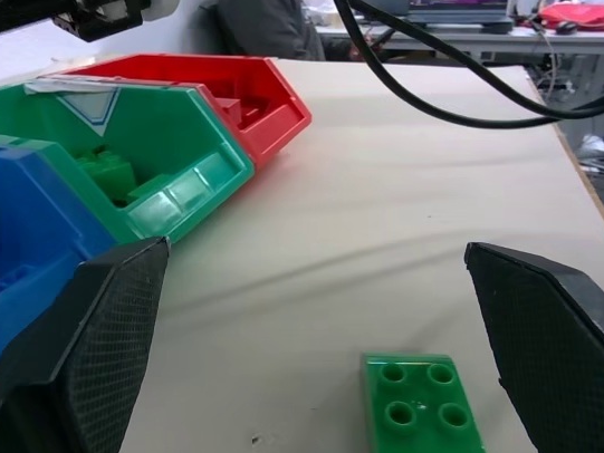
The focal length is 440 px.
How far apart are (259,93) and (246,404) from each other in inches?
10.53

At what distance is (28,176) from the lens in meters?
0.16

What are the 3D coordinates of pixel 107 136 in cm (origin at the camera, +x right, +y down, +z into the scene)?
(-13.3, -6.1, 29.5)

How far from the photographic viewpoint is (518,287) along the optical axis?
0.275 ft

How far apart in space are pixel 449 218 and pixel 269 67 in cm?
18.6

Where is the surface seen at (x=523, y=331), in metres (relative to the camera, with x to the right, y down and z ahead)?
(0.040, 0.019, 0.081)

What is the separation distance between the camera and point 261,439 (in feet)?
0.49

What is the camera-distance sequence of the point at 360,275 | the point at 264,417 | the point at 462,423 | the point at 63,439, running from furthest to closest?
the point at 360,275
the point at 264,417
the point at 462,423
the point at 63,439

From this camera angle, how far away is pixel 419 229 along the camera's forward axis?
10.48 inches

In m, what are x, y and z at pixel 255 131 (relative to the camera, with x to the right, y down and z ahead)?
(-0.032, -0.065, 0.299)

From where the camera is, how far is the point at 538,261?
0.08 m

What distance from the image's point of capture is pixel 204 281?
22.4 cm

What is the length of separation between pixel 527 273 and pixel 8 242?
0.20m

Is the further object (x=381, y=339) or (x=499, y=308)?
(x=381, y=339)

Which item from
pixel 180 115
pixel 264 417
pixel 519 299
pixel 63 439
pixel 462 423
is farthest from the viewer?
pixel 180 115

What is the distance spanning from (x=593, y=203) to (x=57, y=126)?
0.37 meters

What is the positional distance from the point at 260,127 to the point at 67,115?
0.440 ft

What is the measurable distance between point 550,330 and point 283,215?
0.22m

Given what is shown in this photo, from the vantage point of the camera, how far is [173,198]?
21.9 cm

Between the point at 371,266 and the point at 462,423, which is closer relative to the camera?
the point at 462,423

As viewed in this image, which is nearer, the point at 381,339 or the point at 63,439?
the point at 63,439

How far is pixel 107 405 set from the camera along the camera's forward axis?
6.7 cm

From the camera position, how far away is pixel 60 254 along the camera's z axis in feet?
0.53
